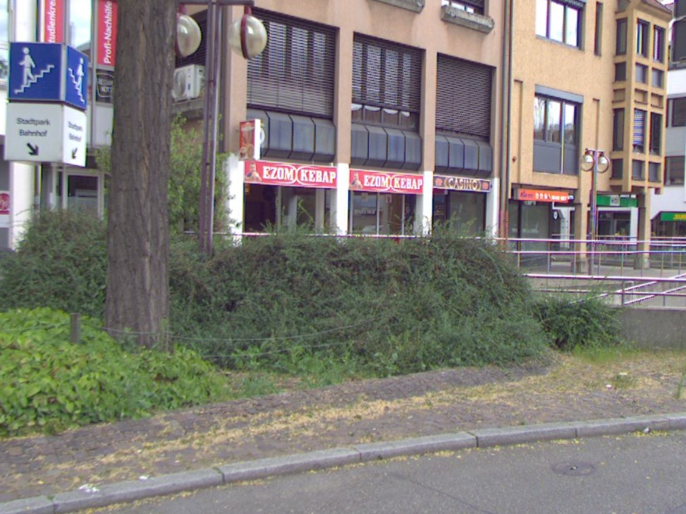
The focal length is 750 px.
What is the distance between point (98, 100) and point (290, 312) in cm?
1622

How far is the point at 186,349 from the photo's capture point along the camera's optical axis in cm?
724

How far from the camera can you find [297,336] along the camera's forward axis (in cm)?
792

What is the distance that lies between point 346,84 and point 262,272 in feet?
37.8

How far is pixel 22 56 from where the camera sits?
9.35m

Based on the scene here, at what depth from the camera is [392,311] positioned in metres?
8.07

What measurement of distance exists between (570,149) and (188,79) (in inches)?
574

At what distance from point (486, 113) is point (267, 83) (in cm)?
851

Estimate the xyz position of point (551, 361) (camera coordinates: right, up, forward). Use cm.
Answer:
(219, -104, 791)

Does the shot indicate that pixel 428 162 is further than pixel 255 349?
Yes

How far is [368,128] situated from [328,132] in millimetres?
1409

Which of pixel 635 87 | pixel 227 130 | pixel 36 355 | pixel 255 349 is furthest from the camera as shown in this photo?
pixel 635 87

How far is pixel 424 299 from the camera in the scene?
829 centimetres

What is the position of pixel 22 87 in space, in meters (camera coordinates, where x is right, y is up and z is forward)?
(-4.05, 2.07, 9.36)

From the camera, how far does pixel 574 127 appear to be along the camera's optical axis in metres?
27.6

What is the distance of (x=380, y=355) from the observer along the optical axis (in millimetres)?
7590

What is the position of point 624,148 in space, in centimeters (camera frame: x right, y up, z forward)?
(1048, 392, 2805)

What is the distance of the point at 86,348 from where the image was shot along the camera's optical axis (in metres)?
5.61

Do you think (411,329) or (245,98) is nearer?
(411,329)

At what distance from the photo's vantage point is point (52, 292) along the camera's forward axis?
8380 millimetres

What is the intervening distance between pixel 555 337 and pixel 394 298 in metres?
2.37

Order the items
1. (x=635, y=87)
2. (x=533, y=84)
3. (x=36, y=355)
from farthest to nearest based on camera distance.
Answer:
(x=635, y=87) → (x=533, y=84) → (x=36, y=355)
